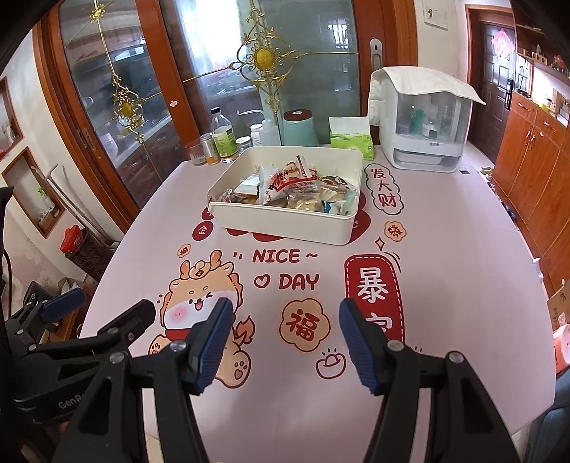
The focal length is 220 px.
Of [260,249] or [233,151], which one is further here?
[233,151]

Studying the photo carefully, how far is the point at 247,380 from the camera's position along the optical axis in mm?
272

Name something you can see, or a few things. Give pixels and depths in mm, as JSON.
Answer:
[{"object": "smooth pink table cover", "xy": [448, 284], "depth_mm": 318}, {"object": "hard white bin", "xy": [285, 223], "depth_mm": 410}]

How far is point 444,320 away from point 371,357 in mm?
323

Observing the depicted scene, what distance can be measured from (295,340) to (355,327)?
0.810ft

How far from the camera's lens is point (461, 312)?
0.275 metres

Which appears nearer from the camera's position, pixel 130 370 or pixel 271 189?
pixel 130 370

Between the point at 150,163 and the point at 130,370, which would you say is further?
the point at 150,163

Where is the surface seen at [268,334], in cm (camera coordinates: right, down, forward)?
(-2.7, 16.1, 32.0)

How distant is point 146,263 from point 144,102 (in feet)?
2.285

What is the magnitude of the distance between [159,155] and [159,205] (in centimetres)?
41.1

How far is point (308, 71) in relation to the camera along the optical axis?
565 mm

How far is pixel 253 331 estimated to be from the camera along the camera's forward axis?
326 mm

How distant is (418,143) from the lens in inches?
18.61

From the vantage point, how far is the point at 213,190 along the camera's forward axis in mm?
471

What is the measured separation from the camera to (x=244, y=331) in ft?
1.077

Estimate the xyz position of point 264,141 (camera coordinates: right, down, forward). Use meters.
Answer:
(-0.063, -0.284, 0.658)

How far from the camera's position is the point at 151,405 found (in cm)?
24.0
